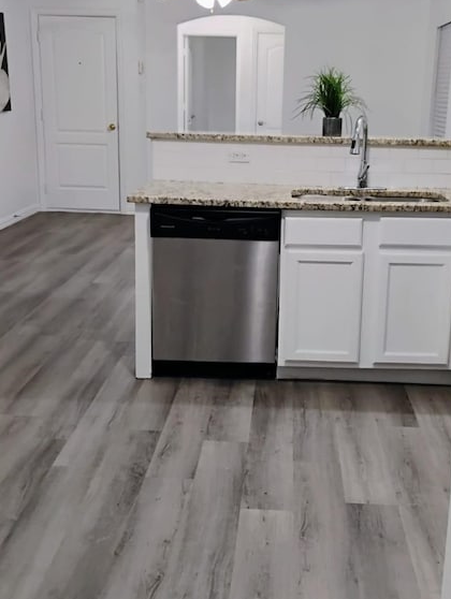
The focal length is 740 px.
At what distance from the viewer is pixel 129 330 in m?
4.21

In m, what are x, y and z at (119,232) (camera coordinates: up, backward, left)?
(0.62, -6.85, 0.97)

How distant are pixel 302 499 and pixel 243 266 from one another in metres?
1.21

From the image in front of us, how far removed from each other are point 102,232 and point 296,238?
3.83m

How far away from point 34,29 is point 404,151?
4.93 m

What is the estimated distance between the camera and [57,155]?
7.72 meters

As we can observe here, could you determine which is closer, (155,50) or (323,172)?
(323,172)

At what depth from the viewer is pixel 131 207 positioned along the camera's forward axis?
7577 millimetres

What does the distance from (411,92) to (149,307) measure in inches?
209

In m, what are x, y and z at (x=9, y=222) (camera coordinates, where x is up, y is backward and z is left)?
(0.73, -7.10, 2.05)

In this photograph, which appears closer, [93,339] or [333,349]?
[333,349]

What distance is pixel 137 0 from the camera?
23.9 feet

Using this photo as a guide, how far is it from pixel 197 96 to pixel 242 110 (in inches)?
42.3

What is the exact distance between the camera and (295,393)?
344 cm

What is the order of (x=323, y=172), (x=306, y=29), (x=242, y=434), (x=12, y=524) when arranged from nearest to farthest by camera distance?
(x=12, y=524) < (x=242, y=434) < (x=323, y=172) < (x=306, y=29)

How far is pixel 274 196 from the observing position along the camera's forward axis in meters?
3.40

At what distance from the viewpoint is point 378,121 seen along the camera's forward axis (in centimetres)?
787

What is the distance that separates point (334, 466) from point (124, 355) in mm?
1467

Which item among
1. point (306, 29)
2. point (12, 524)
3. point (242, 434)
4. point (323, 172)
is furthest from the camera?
point (306, 29)

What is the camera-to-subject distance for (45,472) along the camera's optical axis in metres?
2.69

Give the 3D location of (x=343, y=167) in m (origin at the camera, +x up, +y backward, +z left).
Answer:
(0.68, -3.81, -0.61)

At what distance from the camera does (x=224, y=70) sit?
9933 mm

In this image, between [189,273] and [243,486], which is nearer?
[243,486]
